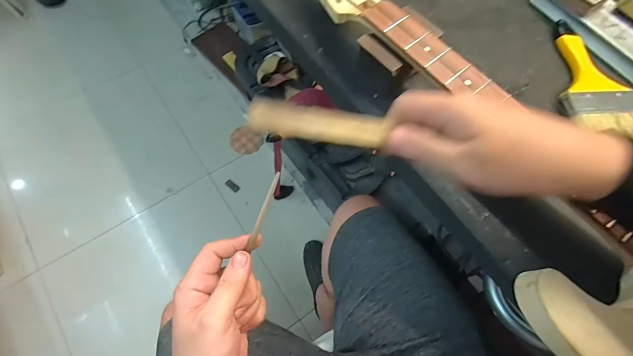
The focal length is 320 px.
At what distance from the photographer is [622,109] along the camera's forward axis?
1.372ft

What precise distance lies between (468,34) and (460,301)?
0.404 meters

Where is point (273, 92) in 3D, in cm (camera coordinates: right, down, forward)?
(-11.5, -22.8, 87.1)

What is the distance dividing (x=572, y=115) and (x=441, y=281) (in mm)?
290

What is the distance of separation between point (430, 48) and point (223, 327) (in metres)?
0.367

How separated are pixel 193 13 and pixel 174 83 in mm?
382

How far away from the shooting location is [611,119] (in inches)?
15.85

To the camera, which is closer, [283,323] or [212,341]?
[212,341]

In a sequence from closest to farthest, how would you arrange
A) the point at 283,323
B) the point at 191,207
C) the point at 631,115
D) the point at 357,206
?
the point at 631,115 → the point at 357,206 → the point at 283,323 → the point at 191,207

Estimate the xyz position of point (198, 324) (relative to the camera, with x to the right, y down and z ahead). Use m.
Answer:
(-0.102, 0.127, 0.281)

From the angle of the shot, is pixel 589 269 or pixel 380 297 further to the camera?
pixel 380 297

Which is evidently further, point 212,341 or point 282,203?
point 282,203

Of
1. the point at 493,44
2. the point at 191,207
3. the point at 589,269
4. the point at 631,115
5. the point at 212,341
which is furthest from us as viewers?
the point at 191,207

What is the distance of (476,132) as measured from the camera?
0.236m

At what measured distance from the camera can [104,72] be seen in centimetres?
134.6

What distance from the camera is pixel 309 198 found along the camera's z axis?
1.181 meters

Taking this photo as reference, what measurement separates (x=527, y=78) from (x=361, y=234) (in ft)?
1.104

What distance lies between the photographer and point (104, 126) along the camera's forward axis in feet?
4.184

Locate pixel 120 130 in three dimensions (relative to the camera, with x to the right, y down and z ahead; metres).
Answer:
(-0.771, -0.188, 1.274)

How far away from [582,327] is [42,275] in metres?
1.352

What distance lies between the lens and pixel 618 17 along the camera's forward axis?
1.528 ft

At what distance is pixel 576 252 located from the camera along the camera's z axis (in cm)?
36.0

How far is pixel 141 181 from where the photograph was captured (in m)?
1.200
